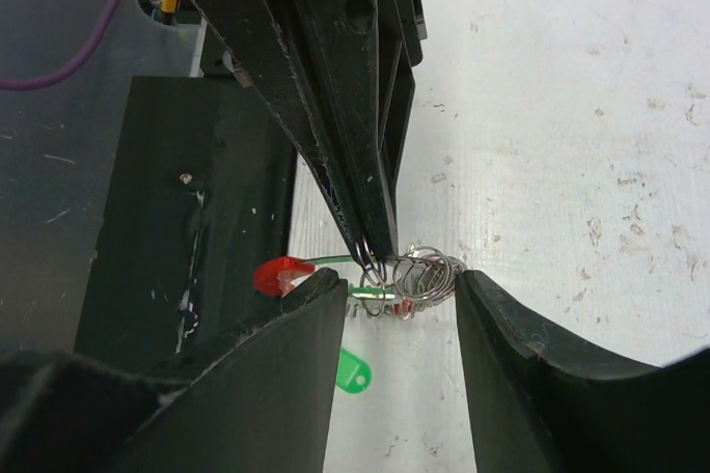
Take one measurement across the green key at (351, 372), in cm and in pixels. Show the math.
Real size ≈ 2.2 cm
Endpoints: (342, 388), (360, 358)
Size in pixels = √((360 - 342)² + (388 - 358)²) = 35 px
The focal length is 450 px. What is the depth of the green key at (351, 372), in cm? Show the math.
Distance = focal length · real size / size in pixels = 450 · 2.2 / 35 = 28.3 cm
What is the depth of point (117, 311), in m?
0.31
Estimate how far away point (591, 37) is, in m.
0.39
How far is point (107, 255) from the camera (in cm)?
31.8
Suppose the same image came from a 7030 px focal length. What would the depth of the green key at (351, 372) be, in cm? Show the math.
Distance = focal length · real size / size in pixels = 7030 · 2.2 / 35 = 441.9 cm
